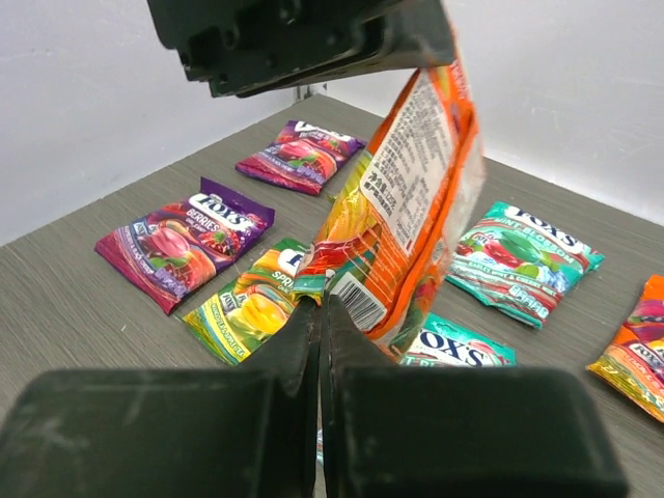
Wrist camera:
[INFO] camera depth of the packet at (415, 197): 6.6in
[INFO] depth at the spot at (130, 199): 21.8in
[INFO] lens-to-spot at (533, 334) distance: 15.7in
[INFO] nearer item, the spot at (134, 180) vs the spot at (556, 305): The spot at (556, 305)
[INFO] further back: the spot at (579, 230) or the spot at (224, 153): The spot at (224, 153)
[INFO] the spot at (375, 186) camera distance: 5.9in
